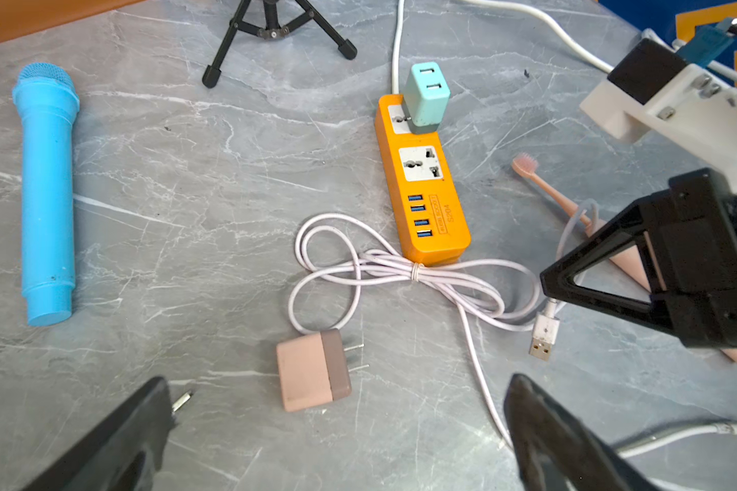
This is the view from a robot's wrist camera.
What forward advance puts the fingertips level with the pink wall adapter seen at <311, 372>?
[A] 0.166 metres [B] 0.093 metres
B
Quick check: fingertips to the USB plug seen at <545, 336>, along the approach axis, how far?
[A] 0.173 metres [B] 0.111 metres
B
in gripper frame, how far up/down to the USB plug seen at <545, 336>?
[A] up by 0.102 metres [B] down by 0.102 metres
B
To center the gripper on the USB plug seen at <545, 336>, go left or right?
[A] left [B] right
B
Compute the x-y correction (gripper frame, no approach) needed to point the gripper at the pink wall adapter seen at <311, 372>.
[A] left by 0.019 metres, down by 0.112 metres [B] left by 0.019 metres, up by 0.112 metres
A
